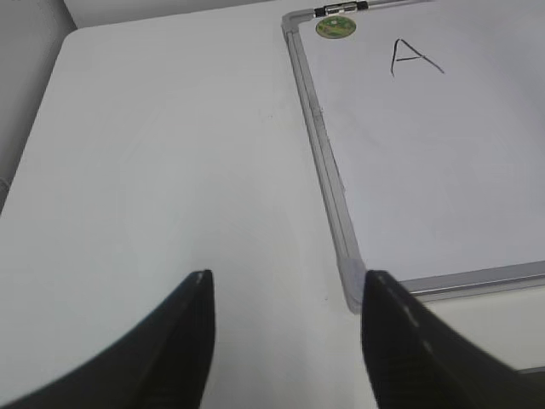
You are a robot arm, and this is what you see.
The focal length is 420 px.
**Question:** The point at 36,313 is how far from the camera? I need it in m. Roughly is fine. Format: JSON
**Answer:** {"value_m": 0.39}

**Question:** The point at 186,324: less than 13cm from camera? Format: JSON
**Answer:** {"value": true}

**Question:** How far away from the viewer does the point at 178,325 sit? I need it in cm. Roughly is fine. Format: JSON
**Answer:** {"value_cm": 9}

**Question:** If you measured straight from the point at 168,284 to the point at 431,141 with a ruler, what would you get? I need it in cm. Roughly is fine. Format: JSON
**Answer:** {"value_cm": 32}

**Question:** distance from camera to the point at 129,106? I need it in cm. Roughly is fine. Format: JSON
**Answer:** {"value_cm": 57}

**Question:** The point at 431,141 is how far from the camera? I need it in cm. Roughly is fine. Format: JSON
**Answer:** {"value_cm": 47}

